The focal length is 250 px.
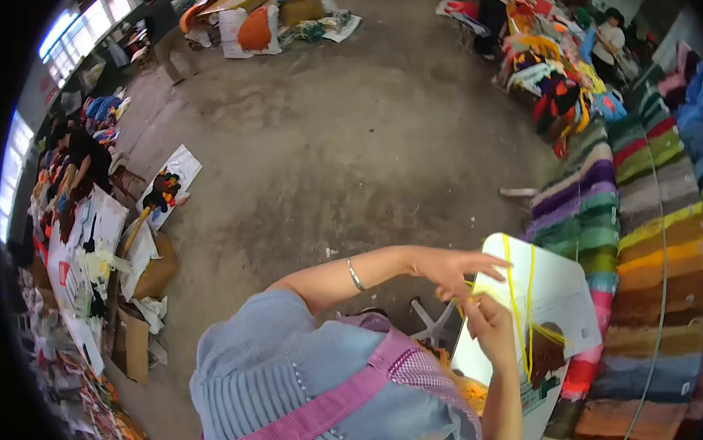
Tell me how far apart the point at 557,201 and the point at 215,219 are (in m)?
2.14

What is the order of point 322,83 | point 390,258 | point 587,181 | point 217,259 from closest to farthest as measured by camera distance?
point 390,258 < point 587,181 < point 217,259 < point 322,83

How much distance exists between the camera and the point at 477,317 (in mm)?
313

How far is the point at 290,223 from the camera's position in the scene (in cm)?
162.7

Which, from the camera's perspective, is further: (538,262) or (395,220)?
(395,220)

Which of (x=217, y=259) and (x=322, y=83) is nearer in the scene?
(x=217, y=259)

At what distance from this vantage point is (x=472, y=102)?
2.07 metres

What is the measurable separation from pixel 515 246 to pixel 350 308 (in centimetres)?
109.1

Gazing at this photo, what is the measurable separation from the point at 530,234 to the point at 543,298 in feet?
2.00

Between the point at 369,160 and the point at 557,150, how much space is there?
1850 mm

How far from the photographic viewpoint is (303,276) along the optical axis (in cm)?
37.9

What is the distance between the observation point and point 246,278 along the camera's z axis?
1535 mm

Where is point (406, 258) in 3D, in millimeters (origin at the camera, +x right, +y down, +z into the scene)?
(84, 59, 369)

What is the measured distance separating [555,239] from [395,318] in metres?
0.96

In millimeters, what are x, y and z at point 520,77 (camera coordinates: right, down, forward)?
(1192, -1056, 1259)

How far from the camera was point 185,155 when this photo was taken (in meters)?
1.96

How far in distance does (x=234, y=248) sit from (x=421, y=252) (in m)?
1.60

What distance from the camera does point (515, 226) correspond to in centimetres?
151.9

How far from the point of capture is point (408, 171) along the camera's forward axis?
1761mm

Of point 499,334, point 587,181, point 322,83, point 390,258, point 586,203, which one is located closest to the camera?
point 499,334

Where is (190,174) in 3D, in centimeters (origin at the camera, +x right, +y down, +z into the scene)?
(-147.3, -40.9, 186.5)

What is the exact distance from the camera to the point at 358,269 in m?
0.38

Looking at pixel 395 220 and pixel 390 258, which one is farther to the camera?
pixel 395 220
